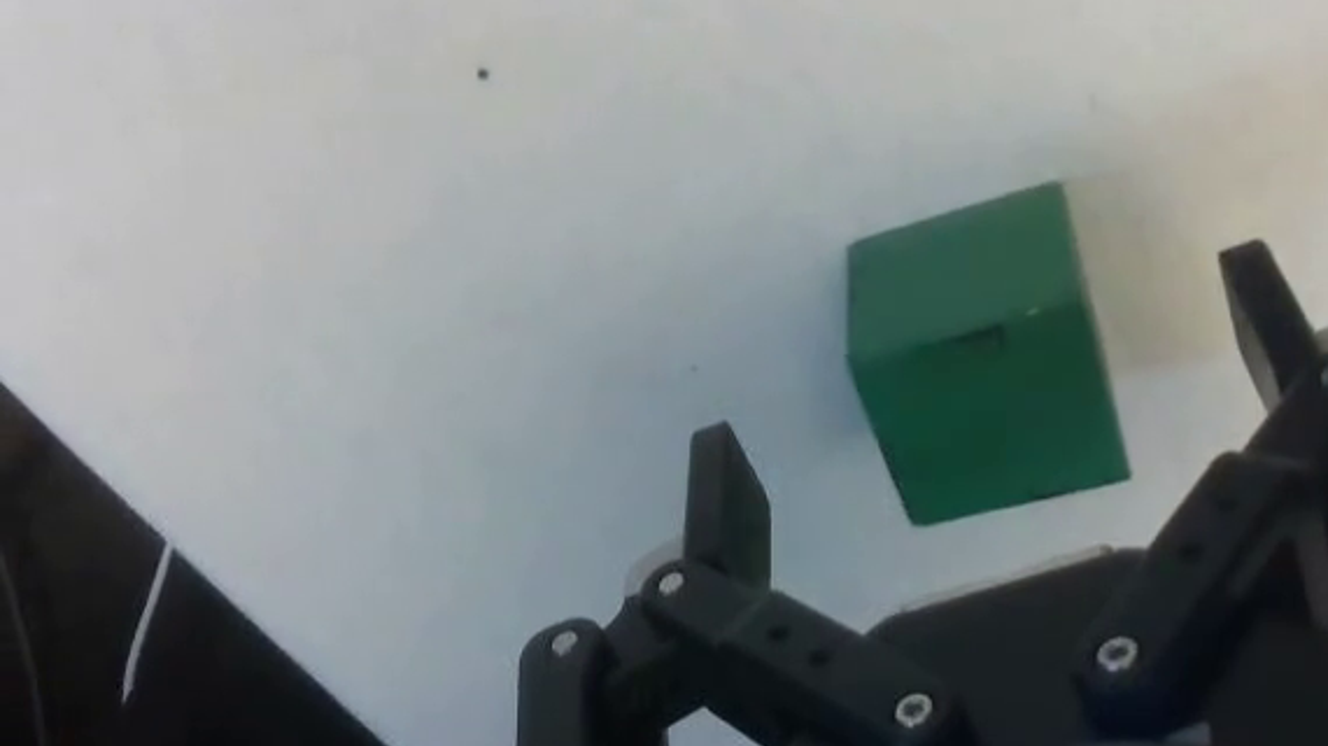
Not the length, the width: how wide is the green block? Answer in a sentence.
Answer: I'd put it at 49 millimeters.
